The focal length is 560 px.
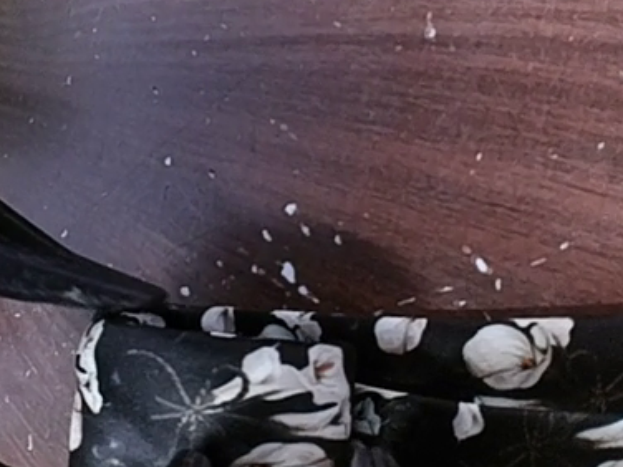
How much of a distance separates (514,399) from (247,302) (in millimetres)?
74

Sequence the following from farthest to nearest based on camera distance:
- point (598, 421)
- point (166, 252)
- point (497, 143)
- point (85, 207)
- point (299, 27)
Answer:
point (85, 207), point (166, 252), point (299, 27), point (497, 143), point (598, 421)

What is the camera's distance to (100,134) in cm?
20.2

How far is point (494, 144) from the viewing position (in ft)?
0.351

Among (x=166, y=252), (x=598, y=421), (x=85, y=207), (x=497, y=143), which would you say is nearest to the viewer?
(x=598, y=421)

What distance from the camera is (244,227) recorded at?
0.488ft

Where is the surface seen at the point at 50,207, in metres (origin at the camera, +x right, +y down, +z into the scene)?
(-0.112, -0.009, 0.225)

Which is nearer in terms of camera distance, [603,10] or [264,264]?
[603,10]

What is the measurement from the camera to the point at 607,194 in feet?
0.303

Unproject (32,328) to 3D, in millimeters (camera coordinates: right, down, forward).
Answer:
(-124, 45, 229)

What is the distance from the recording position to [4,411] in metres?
0.247

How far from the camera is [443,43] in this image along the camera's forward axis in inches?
4.53

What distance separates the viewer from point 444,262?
112mm

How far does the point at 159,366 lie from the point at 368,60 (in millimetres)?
82

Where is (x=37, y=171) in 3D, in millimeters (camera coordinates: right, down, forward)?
(-126, -27, 237)

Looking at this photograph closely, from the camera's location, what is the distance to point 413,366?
10.7 centimetres

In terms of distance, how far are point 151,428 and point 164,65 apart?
0.125 meters

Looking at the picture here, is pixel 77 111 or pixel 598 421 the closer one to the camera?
pixel 598 421

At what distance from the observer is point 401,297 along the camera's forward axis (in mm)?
118

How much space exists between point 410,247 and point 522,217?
0.025 metres

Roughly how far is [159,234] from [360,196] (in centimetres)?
7.5

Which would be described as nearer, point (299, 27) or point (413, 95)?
point (413, 95)
